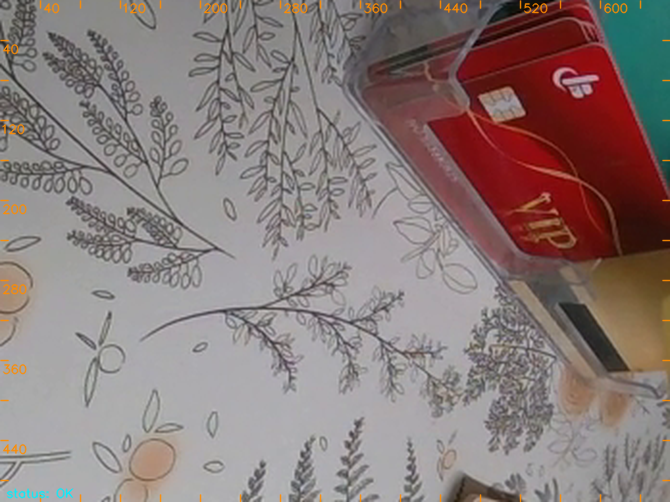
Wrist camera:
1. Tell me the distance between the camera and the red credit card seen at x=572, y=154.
20.0 cm.
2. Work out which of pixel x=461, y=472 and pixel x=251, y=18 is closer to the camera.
Pixel x=251, y=18.
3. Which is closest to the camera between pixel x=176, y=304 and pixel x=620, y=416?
Pixel x=176, y=304.
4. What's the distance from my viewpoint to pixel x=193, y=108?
16.4 cm.
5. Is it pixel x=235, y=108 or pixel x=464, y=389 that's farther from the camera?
Pixel x=464, y=389.
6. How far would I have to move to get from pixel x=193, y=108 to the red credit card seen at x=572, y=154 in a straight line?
9.8 cm.
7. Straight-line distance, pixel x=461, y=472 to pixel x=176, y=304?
14.8 cm.
